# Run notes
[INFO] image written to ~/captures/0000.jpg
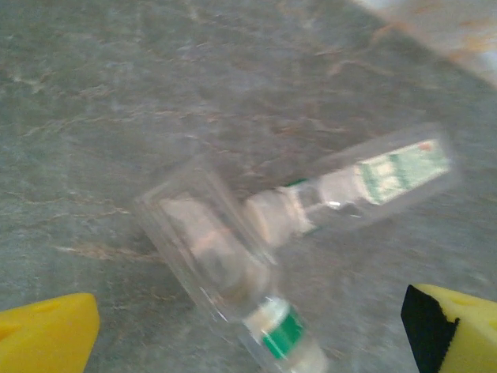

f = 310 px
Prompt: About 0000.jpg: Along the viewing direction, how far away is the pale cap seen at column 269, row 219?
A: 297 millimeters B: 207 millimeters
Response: B: 207 millimeters

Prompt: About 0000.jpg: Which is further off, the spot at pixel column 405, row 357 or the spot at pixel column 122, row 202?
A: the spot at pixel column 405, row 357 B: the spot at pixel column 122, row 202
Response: A: the spot at pixel column 405, row 357

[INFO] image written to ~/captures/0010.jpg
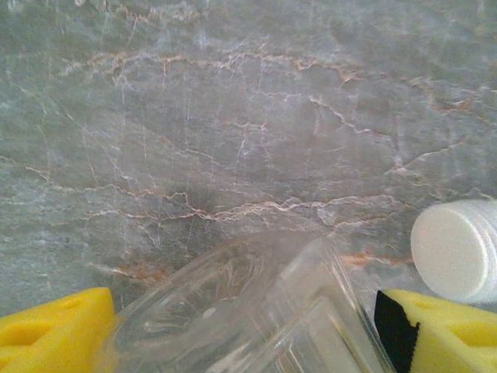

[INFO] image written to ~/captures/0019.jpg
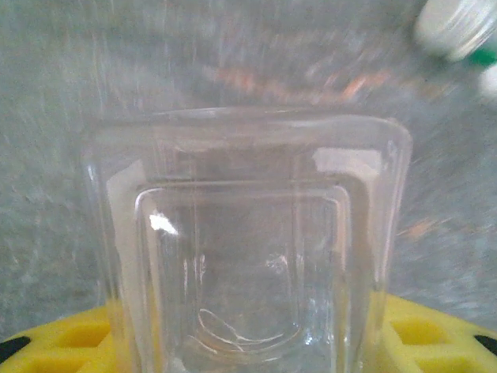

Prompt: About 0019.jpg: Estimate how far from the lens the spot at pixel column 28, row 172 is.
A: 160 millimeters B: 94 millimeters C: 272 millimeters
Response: A: 160 millimeters

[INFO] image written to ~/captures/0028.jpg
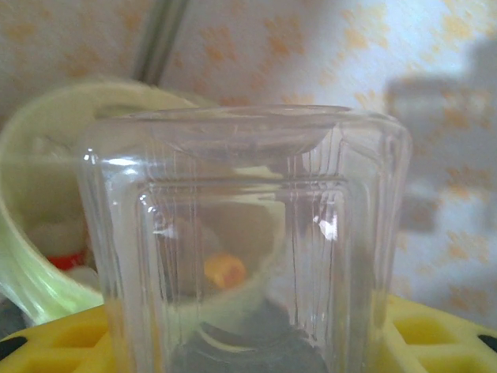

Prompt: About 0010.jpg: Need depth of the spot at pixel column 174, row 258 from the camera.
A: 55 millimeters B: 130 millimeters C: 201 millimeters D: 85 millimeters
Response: B: 130 millimeters

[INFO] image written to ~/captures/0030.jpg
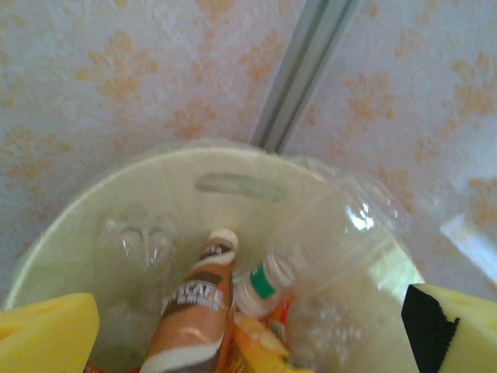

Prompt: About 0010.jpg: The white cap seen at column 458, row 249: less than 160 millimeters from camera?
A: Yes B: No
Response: A: Yes

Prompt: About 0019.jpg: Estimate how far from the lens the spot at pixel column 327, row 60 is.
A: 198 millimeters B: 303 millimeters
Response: A: 198 millimeters

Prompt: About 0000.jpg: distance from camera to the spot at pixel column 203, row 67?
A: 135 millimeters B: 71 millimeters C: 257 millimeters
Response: C: 257 millimeters

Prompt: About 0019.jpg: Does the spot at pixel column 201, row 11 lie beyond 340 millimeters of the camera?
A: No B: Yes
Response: A: No

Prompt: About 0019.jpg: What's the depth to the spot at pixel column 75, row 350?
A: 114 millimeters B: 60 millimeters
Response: B: 60 millimeters

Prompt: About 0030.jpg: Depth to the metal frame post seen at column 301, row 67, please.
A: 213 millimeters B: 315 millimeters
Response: B: 315 millimeters

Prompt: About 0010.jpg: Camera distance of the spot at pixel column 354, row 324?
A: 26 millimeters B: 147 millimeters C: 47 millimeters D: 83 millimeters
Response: B: 147 millimeters

